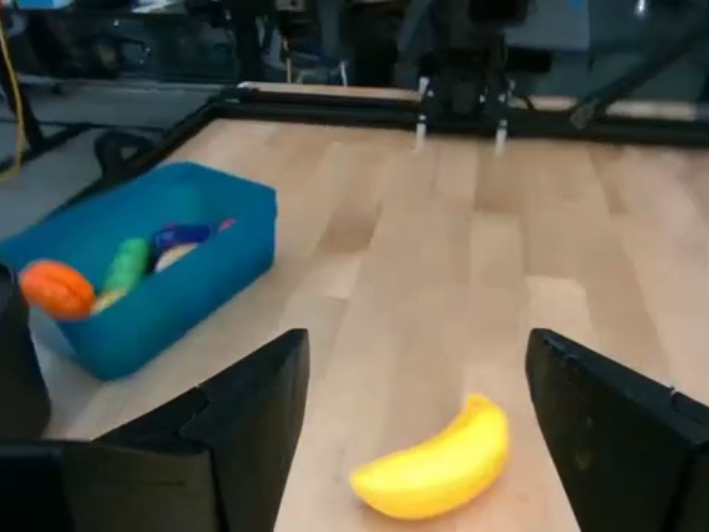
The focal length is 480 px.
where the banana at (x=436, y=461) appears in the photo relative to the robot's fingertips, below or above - Below
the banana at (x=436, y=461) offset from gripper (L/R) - Right by 1.9 cm
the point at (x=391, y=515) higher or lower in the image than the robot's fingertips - Lower
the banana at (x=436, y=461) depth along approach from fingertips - 9.6 cm
